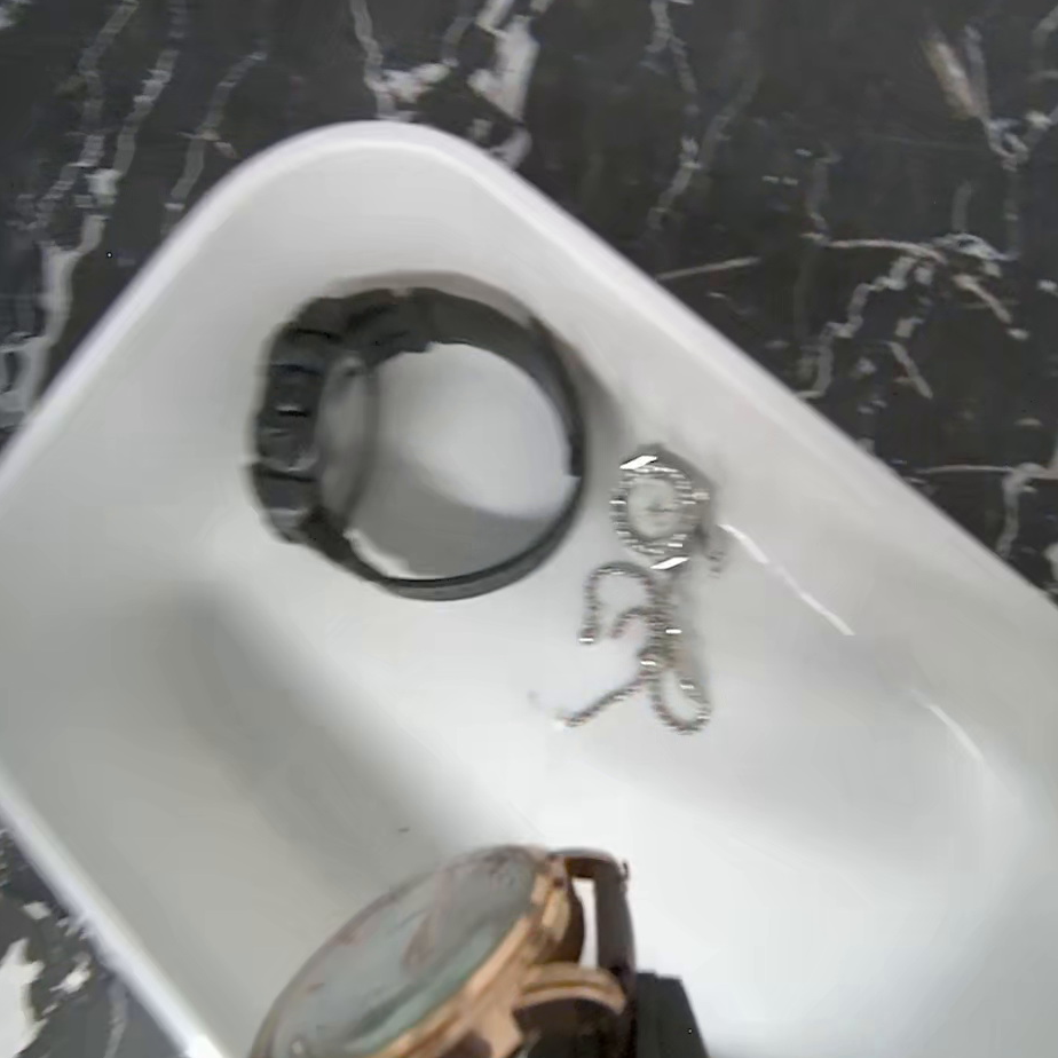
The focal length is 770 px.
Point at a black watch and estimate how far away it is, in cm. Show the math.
Location: (315, 424)
Edge pixels: (258, 408), (583, 478)
Apparent size = √((583 - 258)² + (478 - 408)²) = 332 px
Physical size ≈ 8.3 cm
Depth = focal length × physical size / apparent size = 770 × 8.3 / 332 = 19.3 cm
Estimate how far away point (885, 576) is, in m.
0.190
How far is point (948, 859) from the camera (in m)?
0.195
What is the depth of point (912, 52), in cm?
22.7
